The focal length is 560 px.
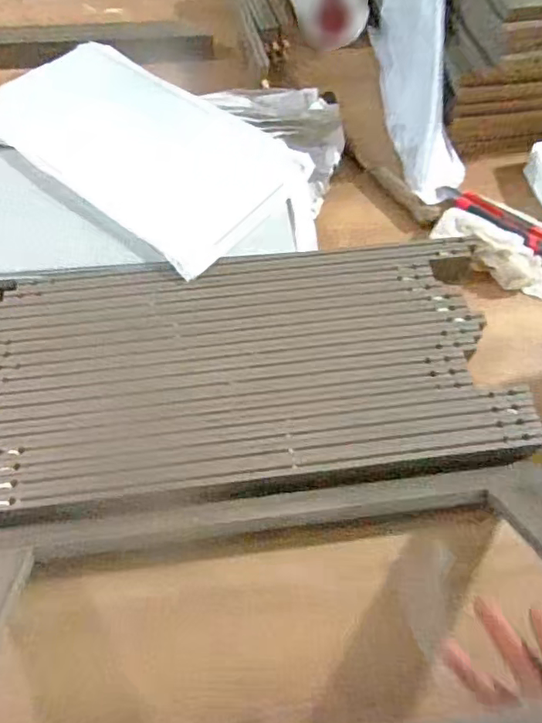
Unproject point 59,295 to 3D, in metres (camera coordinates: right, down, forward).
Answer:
(-0.237, -0.074, 0.606)

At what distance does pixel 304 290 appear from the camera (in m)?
0.62

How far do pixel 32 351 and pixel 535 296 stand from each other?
0.58m

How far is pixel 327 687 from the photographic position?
1.586ft

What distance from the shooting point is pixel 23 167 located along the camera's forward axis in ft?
2.26

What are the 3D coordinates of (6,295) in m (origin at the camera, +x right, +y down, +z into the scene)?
(-0.298, -0.074, 0.607)

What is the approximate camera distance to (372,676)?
1.570 feet

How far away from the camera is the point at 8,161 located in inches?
27.31

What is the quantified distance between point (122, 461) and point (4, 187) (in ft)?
1.29

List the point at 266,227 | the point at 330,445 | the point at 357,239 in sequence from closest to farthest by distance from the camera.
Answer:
the point at 330,445, the point at 266,227, the point at 357,239

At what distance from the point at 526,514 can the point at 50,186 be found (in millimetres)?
632

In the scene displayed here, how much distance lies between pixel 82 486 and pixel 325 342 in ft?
0.92

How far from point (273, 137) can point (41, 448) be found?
1.626 feet

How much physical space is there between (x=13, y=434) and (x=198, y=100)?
541mm

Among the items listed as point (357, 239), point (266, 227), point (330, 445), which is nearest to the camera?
point (330, 445)

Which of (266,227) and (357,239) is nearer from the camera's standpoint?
(266,227)

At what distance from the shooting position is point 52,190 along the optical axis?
676 millimetres

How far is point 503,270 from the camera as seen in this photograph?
67.6 centimetres

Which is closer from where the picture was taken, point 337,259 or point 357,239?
point 337,259

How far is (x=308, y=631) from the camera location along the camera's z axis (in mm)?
499

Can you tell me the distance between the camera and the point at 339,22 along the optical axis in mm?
932

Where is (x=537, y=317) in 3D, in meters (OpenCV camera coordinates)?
(0.317, -0.053, 0.681)

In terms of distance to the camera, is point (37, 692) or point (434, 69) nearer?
point (37, 692)
